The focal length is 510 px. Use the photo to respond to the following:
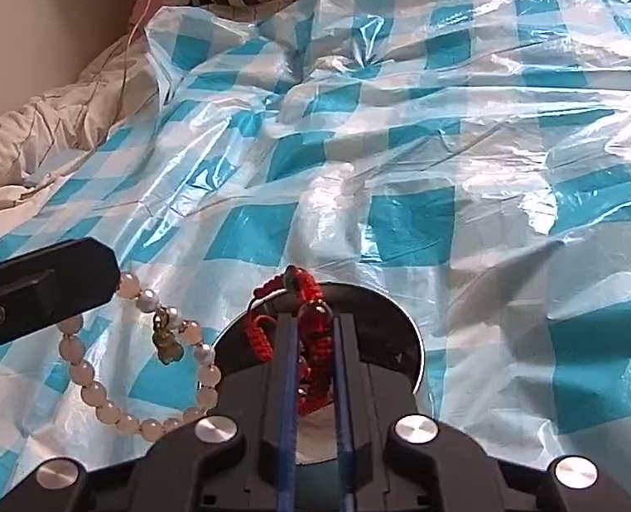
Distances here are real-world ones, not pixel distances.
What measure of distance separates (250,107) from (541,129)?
36.4cm

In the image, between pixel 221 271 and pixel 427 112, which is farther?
pixel 427 112

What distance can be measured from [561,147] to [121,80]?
0.734m

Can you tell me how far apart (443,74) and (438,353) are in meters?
0.323

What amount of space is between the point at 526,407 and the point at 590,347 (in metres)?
0.038

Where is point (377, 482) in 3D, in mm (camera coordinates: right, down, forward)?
(10, 36, 75)

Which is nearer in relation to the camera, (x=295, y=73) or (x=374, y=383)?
(x=374, y=383)

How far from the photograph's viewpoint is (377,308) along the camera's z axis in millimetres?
232

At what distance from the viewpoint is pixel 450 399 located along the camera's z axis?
22.7 centimetres

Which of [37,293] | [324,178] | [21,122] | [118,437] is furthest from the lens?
[21,122]

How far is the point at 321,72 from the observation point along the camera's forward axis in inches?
23.56

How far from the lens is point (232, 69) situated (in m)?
0.669

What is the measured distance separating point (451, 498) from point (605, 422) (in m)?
0.144

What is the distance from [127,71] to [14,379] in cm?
63.5

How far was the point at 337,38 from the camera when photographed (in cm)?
62.5

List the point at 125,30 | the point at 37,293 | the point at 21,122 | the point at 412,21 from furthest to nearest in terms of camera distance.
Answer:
the point at 125,30 → the point at 21,122 → the point at 412,21 → the point at 37,293

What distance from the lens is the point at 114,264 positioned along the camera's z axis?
132 millimetres

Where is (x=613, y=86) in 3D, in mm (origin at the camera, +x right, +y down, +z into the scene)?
(238, -130, 339)

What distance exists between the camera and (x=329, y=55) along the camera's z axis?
2.035ft

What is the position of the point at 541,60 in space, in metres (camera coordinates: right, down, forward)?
(0.213, -0.179, 0.418)

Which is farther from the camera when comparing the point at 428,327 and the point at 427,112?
the point at 427,112

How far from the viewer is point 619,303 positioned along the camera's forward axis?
19.4cm

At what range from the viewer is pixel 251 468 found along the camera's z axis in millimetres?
77
